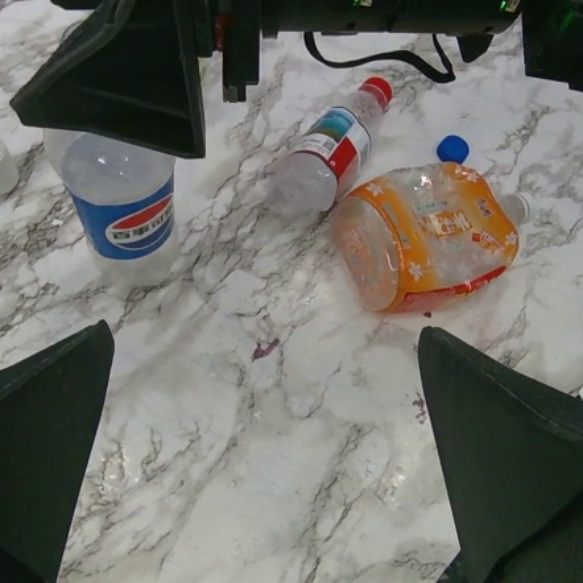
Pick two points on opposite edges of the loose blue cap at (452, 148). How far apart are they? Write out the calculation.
Actual size ≈ 3.3 cm
Edges: (437, 146), (470, 151)
Apparent size = √((470 - 437)² + (151 - 146)²) = 33 px
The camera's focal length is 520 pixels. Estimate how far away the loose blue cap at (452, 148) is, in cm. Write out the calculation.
Distance from the camera = focal length · actual size / apparent size = 520 · 3.3 / 33 = 52.0 cm
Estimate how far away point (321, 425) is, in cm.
39.8
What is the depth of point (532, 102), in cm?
57.7
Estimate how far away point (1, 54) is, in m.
0.48
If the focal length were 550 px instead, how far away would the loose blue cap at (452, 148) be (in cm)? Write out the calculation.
Distance from the camera = focal length · actual size / apparent size = 550 · 3.3 / 33 = 55.0 cm
